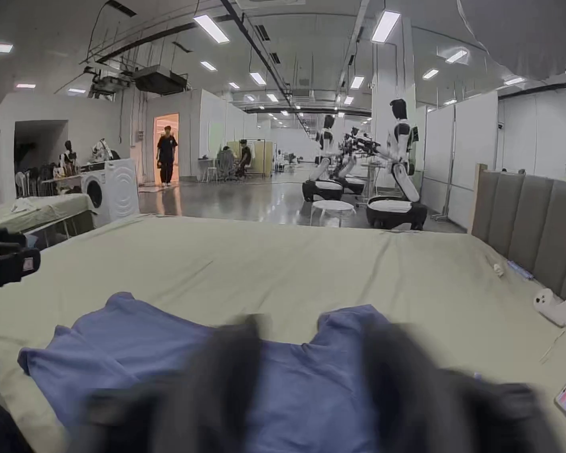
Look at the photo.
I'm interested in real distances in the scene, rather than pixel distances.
Q1. Tell me the distance between the spot at pixel (x=274, y=93) and the spot at pixel (x=442, y=323).
A1. around 8.92 m

Q2. How far from the camera would you say the spot at pixel (x=180, y=112) is?
A2. around 6.61 m

Q3. Need the farther of the spot at pixel (x=244, y=224) and the spot at pixel (x=463, y=314) from the camera.
A3. the spot at pixel (x=244, y=224)

Q4. Depth to the spot at pixel (x=442, y=323), please.
A4. around 0.37 m

Q5. How far off is the spot at pixel (x=398, y=173) from whoever took this picture?
A5. around 2.35 m

